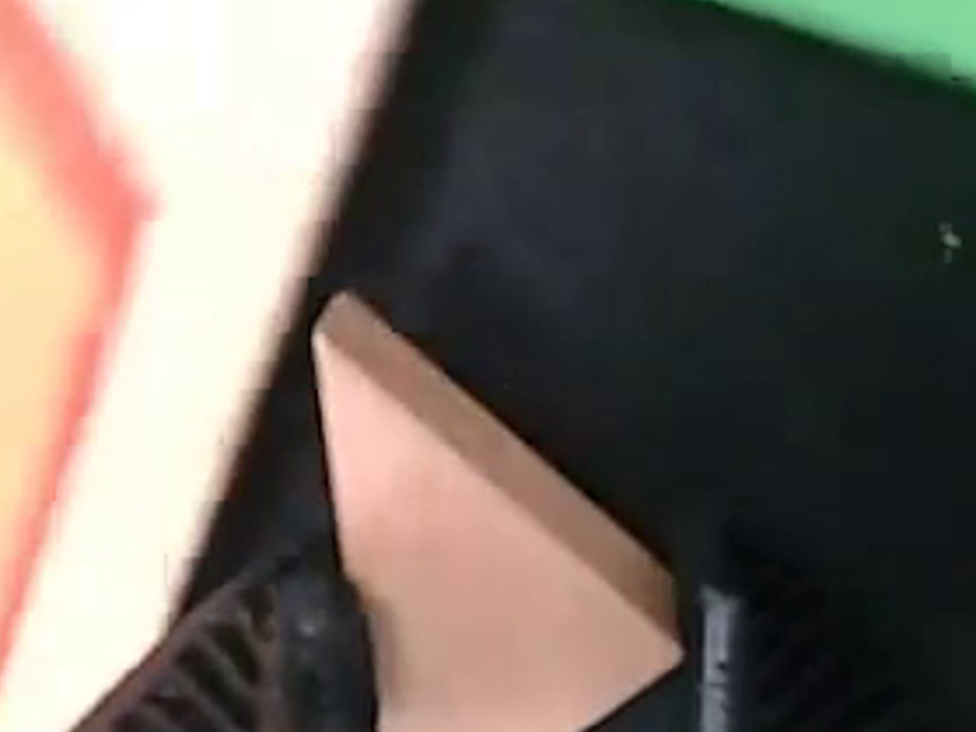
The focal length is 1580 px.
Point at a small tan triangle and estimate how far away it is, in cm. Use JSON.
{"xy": [484, 586], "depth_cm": 12.4}
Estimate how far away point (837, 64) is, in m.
0.114
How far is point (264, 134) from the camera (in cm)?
10.9
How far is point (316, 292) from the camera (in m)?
0.124
